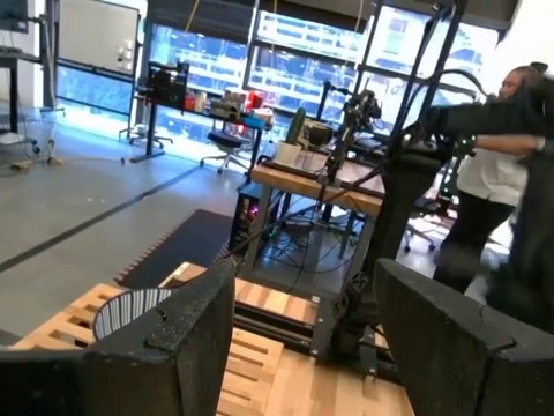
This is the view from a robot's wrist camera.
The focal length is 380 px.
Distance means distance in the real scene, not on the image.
### Q: distance between pixel (126, 205) and pixel (197, 252)?
About 0.98 m.

### Compute the depth of pixel (126, 205) in camera coordinates.
About 3.25 m.

### distance camera pixel (315, 350)
About 0.72 m.

### please estimate depth for pixel (412, 145)
About 0.56 m.

### what depth is pixel (68, 64) at
About 4.84 m.

### When you look at this picture and think about how far things are from the camera, which would you say is nearer, pixel (122, 198) or pixel (57, 114)?
Pixel (122, 198).

### i need the depth for pixel (197, 252)
About 2.73 m.

